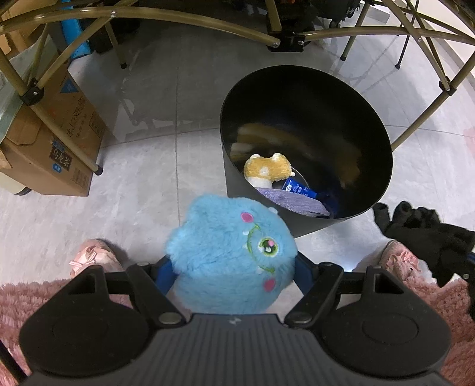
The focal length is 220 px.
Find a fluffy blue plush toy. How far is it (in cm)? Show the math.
Location: (233, 252)
Edges: (166, 250), (294, 261)
Apparent size = √((294 - 166)² + (261 - 250)²) = 128 px
Actual size ≈ 7.9 cm
Distance = focal length · actual size / apparent size = 220 · 7.9 / 128 = 13.6 cm
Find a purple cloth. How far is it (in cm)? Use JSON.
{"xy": [300, 204], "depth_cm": 39.1}
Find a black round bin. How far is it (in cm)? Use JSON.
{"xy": [300, 113], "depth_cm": 35.4}
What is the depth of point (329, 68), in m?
0.645
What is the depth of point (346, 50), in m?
0.622
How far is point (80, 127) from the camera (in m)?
0.413
